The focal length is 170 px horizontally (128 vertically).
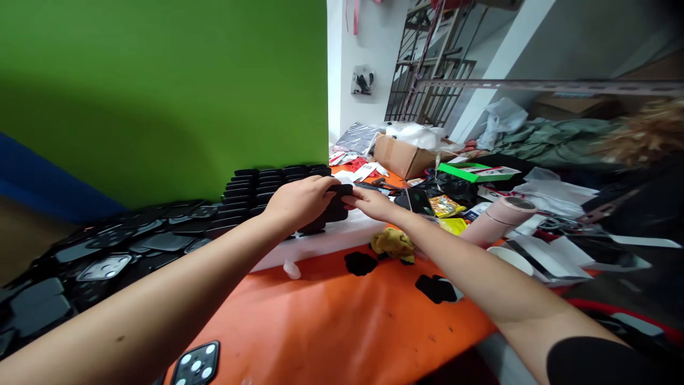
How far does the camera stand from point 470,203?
0.634 meters

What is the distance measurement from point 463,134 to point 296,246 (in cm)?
227.8

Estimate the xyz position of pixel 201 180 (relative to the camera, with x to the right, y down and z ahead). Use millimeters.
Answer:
(-416, -43, 482)

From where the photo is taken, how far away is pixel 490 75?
4.681 ft

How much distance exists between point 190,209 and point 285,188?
1.393ft

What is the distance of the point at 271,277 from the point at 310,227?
201 mm

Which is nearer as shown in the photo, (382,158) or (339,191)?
(339,191)

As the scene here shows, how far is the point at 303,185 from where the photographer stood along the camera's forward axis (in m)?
0.234

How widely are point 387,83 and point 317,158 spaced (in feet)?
3.031

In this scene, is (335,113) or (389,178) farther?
(335,113)

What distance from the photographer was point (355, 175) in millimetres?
821

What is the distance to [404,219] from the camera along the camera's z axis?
0.285 m

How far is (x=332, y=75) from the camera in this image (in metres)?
0.919

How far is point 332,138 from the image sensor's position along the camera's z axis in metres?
1.219

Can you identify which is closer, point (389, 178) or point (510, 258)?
point (510, 258)

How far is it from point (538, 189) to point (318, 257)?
1064mm

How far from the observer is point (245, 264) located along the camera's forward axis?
0.169 meters

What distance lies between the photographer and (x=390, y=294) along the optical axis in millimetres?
369

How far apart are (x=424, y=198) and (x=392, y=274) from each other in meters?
0.463

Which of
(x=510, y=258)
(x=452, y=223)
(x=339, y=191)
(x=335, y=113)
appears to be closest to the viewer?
(x=339, y=191)

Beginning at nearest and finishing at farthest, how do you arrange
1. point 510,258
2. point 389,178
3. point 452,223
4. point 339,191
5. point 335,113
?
1. point 339,191
2. point 510,258
3. point 452,223
4. point 389,178
5. point 335,113

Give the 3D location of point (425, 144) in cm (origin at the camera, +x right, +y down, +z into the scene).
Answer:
(34.6, -26.8, 72.7)

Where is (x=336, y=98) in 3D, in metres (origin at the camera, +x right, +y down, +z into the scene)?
(-0.055, -0.738, 1.005)
